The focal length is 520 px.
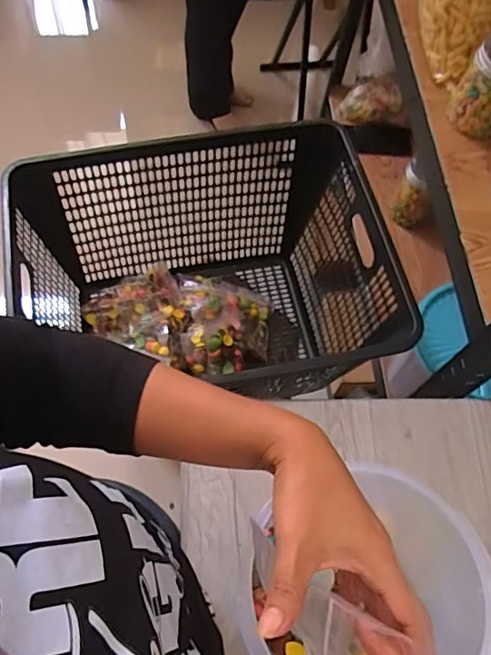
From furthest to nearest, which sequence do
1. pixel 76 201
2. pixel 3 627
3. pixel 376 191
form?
pixel 376 191 → pixel 76 201 → pixel 3 627

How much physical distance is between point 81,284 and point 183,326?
9.97 inches

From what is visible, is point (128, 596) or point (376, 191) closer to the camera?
point (128, 596)

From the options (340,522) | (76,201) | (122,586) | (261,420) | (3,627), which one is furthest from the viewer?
(76,201)

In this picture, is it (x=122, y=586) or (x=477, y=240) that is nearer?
(x=122, y=586)

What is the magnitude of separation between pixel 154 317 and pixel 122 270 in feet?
0.576

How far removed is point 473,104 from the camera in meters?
0.785

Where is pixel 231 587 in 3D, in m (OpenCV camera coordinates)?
(-0.018, 0.304, 0.591)

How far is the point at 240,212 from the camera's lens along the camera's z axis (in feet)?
3.336

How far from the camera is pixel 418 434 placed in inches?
27.63

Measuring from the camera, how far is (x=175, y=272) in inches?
42.86

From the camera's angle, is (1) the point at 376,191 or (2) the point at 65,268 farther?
(1) the point at 376,191

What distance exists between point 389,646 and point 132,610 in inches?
5.42

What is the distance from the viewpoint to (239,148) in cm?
89.3

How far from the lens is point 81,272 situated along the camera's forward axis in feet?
3.377

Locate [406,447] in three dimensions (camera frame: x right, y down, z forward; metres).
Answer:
(0.203, 0.159, 0.693)

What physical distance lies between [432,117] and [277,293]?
0.414 metres

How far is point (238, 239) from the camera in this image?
1070mm

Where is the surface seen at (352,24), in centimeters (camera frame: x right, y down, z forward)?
(25.2, -73.1, 136.5)

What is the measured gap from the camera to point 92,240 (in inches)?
38.68

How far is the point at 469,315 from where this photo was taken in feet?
2.316

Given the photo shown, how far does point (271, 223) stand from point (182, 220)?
176 millimetres
